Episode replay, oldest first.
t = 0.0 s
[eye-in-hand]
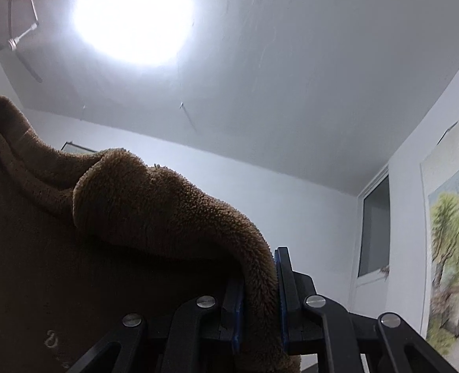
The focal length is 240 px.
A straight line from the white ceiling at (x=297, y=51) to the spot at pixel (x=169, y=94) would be 1.41 m long.
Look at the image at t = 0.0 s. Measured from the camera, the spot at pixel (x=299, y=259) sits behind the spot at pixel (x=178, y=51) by 0.44 m.
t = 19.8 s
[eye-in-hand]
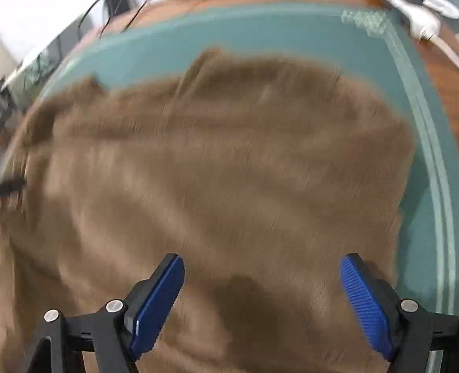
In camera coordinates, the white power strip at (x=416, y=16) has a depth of 0.22 m.
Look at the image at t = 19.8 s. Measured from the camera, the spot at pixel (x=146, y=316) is 0.07 m away.
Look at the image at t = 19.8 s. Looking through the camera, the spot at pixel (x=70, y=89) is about 0.26 m away.
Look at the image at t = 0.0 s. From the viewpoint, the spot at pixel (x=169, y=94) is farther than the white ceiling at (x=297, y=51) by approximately 0.79 m.
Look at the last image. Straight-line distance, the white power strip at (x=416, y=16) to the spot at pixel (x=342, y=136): 0.32 m.
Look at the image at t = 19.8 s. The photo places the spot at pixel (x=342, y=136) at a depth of 0.15 m.
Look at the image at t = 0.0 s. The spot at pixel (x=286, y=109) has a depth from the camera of 2.17 m.
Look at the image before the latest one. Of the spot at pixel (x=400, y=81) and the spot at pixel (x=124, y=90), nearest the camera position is the spot at pixel (x=400, y=81).
